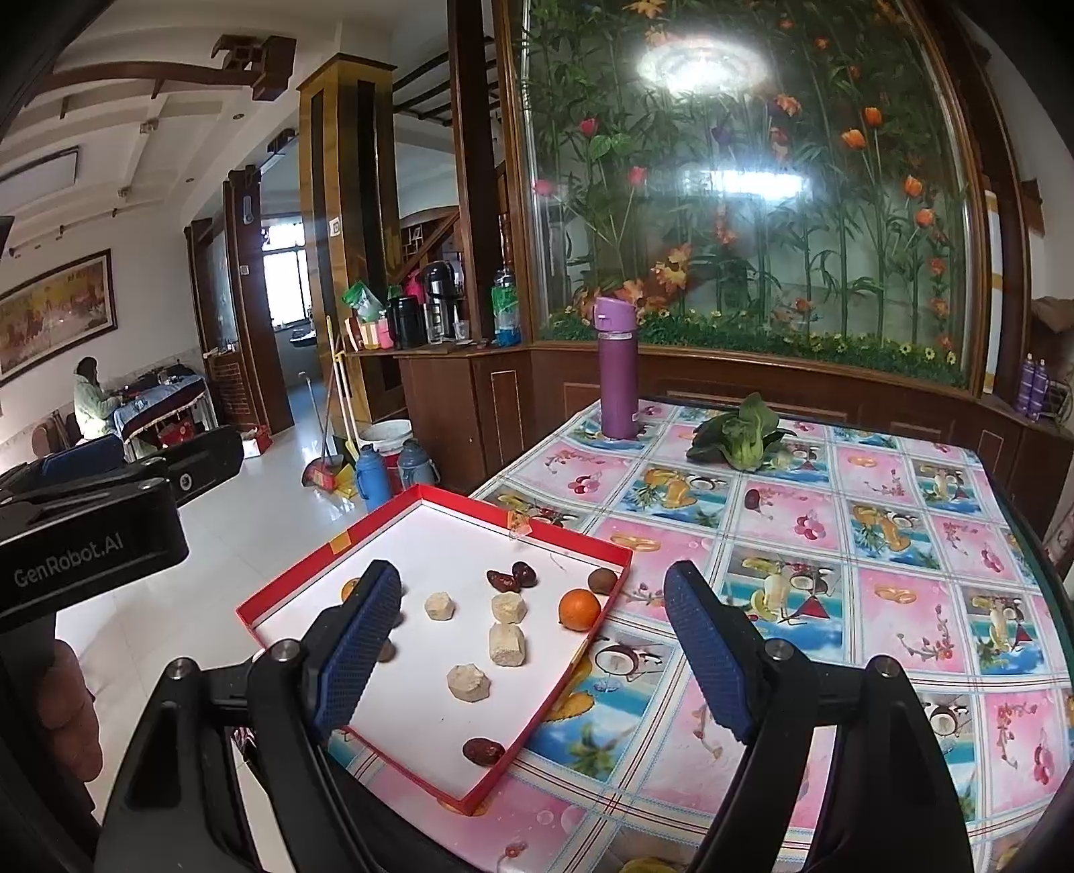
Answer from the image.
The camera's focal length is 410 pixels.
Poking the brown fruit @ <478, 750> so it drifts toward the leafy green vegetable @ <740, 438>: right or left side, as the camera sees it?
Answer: Left.
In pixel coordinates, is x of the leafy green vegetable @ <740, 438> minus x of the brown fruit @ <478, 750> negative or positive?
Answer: Positive.
